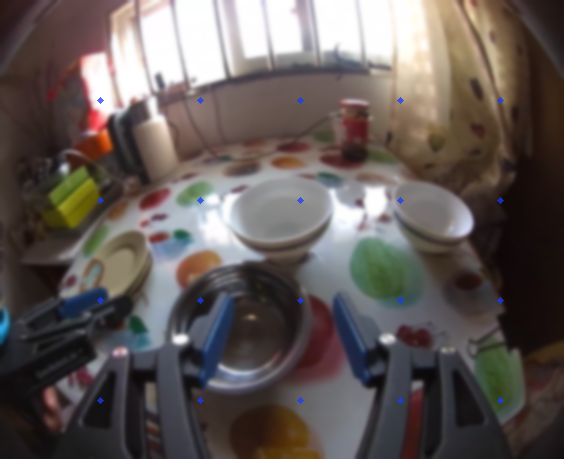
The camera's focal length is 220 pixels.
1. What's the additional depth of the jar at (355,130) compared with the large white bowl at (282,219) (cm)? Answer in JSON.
{"answer_cm": 15.2}
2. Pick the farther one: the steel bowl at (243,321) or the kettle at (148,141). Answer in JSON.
{"answer": "kettle"}
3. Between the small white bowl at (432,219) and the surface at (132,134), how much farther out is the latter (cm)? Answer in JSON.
{"answer_cm": 15.1}
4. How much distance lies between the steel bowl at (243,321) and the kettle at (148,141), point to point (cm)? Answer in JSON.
{"answer_cm": 48.4}
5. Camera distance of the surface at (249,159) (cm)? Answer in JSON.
{"answer_cm": 52.0}
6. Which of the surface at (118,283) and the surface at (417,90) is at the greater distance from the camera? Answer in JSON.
{"answer": "surface at (417,90)"}
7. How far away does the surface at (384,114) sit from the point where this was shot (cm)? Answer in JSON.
{"answer_cm": 55.6}
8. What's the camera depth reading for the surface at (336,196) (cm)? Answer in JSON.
{"answer_cm": 34.7}
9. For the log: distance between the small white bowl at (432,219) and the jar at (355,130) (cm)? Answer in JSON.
{"answer_cm": 26.7}
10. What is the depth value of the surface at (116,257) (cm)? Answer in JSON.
{"answer_cm": 27.0}
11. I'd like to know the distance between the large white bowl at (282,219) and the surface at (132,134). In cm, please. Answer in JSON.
{"answer_cm": 44.9}
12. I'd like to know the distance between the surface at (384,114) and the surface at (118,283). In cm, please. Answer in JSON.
{"answer_cm": 79.4}
